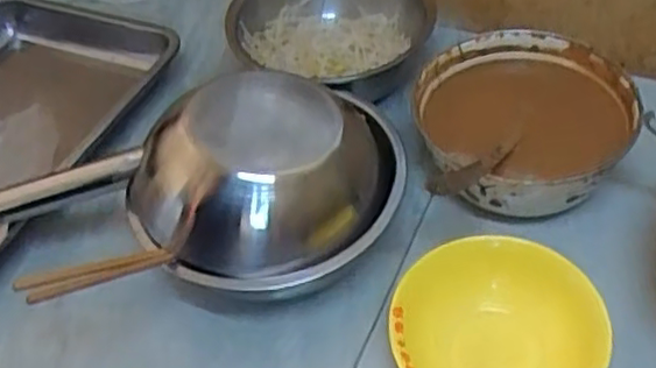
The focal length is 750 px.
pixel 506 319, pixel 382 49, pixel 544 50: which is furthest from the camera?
pixel 382 49

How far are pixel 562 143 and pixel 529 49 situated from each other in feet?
0.36

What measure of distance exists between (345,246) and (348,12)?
376 mm

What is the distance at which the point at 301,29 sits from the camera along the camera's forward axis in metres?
0.86

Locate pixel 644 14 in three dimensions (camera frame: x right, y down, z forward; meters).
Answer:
(0.337, -0.180, 0.775)

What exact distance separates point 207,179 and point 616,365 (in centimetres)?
36.3

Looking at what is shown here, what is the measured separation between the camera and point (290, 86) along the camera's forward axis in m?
0.62

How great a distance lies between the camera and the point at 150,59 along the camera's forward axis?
86.7cm

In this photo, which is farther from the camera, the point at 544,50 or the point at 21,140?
the point at 21,140

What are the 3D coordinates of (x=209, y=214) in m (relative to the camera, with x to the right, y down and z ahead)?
(-0.096, 0.024, 0.622)

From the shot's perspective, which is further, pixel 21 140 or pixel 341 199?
pixel 21 140

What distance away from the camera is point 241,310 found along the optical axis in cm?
66.2

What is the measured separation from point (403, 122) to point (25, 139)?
417mm

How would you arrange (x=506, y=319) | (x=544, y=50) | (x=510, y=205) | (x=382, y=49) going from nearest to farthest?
(x=506, y=319) < (x=510, y=205) < (x=544, y=50) < (x=382, y=49)

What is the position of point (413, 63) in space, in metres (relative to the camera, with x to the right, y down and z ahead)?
(0.087, -0.124, 0.760)

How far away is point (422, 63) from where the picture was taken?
74.5cm

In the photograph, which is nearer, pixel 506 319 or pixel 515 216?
pixel 506 319

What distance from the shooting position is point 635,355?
1.986ft

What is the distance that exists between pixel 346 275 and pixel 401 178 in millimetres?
101

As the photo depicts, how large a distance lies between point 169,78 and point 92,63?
0.15 meters

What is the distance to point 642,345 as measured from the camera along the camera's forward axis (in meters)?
0.61

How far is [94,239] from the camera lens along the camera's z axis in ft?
2.38

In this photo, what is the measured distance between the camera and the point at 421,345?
0.61m
